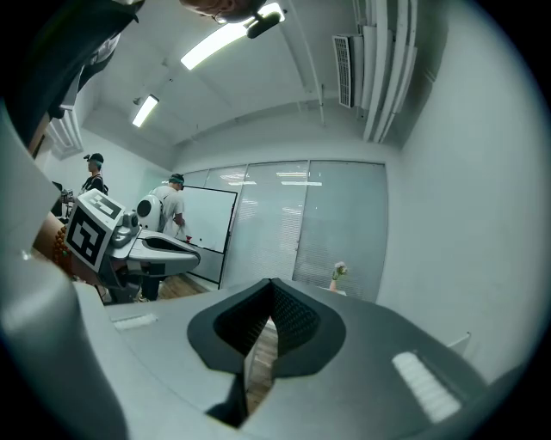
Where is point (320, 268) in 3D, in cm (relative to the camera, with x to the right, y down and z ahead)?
(54.7, 63.1, 144.6)

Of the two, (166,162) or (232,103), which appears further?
(166,162)

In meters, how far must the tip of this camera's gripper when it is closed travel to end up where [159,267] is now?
0.14

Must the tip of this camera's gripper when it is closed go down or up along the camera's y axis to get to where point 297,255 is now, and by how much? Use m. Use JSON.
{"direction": "down", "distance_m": 0.446}

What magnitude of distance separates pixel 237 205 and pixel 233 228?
36.5cm

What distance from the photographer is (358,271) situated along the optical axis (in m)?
1.28

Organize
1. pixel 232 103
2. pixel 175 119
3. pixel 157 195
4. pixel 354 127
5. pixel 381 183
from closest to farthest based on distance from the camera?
pixel 157 195, pixel 381 183, pixel 354 127, pixel 232 103, pixel 175 119

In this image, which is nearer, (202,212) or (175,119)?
(202,212)

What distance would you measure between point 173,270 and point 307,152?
1.99 metres

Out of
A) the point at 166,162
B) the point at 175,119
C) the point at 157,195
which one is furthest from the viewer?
the point at 166,162

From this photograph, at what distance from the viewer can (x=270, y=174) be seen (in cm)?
192.2

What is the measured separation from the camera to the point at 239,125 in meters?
2.42

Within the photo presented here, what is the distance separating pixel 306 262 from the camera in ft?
5.00

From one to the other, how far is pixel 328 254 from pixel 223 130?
3.31m

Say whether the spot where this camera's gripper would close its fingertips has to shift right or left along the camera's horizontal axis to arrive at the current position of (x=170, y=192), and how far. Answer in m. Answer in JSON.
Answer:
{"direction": "left", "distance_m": 1.097}

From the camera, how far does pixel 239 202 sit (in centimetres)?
204.0

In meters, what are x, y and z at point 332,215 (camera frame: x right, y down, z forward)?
(0.703, -0.010, 1.503)

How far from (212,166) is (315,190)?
2.16 meters

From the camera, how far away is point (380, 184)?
4.363 feet

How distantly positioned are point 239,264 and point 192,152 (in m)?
3.18

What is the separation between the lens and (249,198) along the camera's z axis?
1.99 m

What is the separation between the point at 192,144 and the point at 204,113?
1380mm

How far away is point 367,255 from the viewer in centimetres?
127.4

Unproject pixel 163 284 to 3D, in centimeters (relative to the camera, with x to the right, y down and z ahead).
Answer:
(-177.9, 109.9, 154.1)

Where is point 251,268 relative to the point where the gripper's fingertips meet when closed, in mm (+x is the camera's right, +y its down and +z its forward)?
(-323, 697, 1653)

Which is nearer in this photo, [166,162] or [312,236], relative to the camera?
[312,236]

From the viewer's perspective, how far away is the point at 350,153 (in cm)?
151.2
